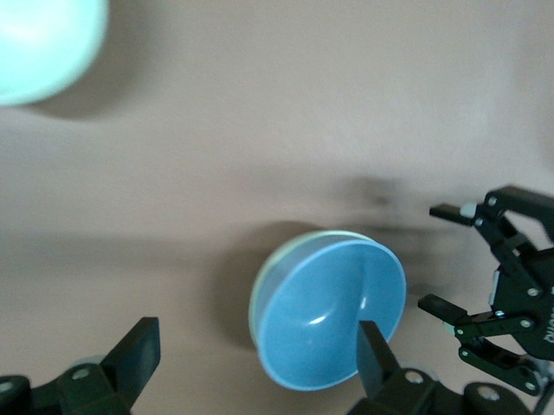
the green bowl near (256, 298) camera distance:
25.0 centimeters.
